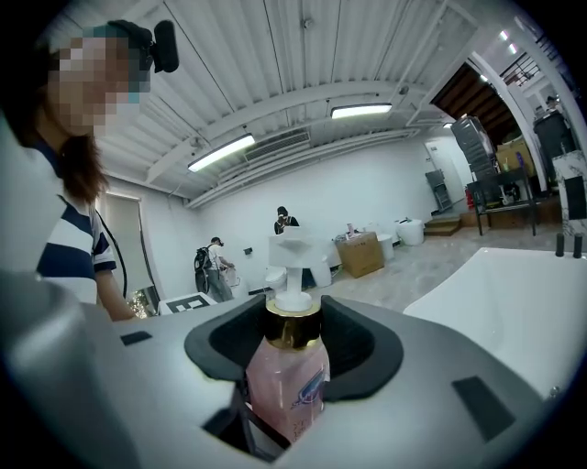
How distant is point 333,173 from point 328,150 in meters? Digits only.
0.52
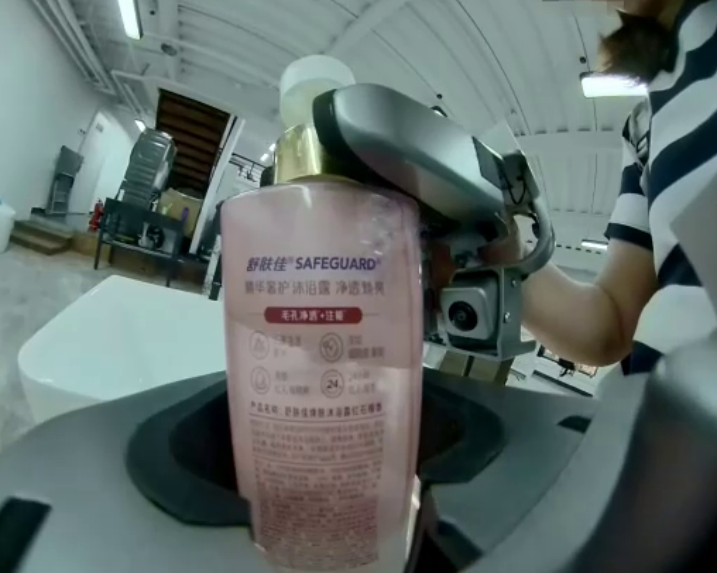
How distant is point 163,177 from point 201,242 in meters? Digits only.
1.17
